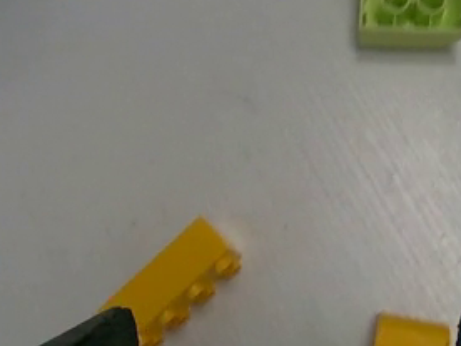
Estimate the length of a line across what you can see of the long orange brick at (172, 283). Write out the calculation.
True span: about 2.9 cm
Opposite edges: (150, 259), (195, 307)
Apparent span = sqrt((195 - 150)^2 + (307 - 259)^2) = 66 px
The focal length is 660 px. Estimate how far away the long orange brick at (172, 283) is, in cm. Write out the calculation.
Depth = focal length * true span / apparent span = 660 * 2.9 / 66 = 29.0 cm
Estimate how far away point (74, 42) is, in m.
0.322
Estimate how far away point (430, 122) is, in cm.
30.7
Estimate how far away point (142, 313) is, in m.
0.276
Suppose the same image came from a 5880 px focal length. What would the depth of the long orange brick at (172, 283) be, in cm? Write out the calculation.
Depth = focal length * true span / apparent span = 5880 * 2.9 / 66 = 258.4 cm
